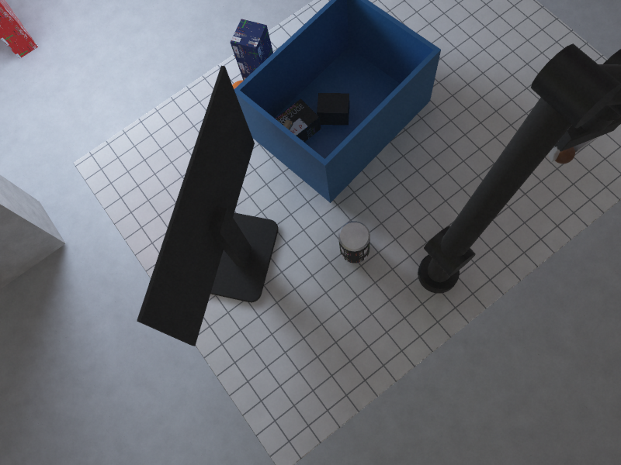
**If I'm looking through this camera, how far away is the point at x=195, y=136? Round it. Tell me briefly.**
It's 1.5 metres away.

**If I'm looking through this camera, how far away is the box located at x=251, y=46? Round it. Tell me briefly.**
It's 1.4 metres away.

**If I'm looking through this camera, how far away is the point at x=315, y=189? Round it. Tell me briefly.**
It's 1.4 metres away.

**If I'm looking through this camera, how far away is the can located at x=354, y=242? Round it. Tell me briefly.**
It's 1.3 metres away.

